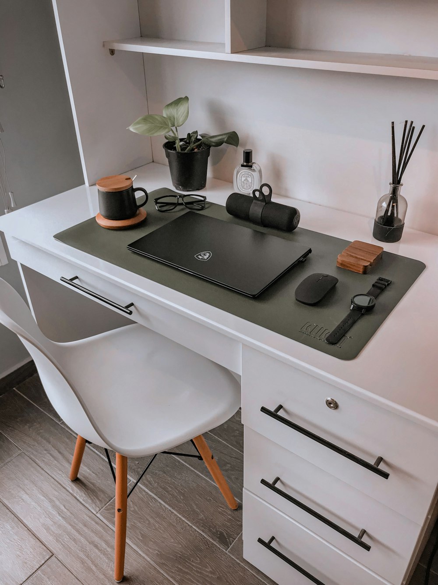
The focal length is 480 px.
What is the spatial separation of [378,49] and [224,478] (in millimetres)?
1250

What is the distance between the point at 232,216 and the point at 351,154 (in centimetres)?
36

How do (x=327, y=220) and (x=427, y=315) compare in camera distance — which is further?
(x=327, y=220)

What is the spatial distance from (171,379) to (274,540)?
1.57ft

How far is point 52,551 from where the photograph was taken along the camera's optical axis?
1.42 m

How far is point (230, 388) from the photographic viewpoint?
1272mm

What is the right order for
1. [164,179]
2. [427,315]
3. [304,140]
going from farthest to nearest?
[164,179] → [304,140] → [427,315]

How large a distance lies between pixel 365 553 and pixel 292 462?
231 millimetres

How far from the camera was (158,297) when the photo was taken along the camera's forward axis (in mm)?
1065

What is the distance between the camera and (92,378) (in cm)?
130

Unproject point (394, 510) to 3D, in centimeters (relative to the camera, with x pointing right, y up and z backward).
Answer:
(33, -40, -89)

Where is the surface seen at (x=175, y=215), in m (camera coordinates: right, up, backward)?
(-0.13, 0.22, -1.39)

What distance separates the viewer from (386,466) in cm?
86

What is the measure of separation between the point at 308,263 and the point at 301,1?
2.18 feet

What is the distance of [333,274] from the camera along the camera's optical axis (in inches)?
43.5

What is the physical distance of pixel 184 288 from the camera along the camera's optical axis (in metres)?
1.09

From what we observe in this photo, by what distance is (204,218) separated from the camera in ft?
4.42

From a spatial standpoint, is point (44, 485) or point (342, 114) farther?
point (44, 485)

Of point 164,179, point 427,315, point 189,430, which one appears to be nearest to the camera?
point 427,315

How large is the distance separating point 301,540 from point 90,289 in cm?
81

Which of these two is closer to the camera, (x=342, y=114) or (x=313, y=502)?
(x=313, y=502)

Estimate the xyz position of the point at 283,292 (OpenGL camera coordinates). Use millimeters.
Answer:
(141, 0, -1049)

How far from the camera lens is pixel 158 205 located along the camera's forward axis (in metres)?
1.42
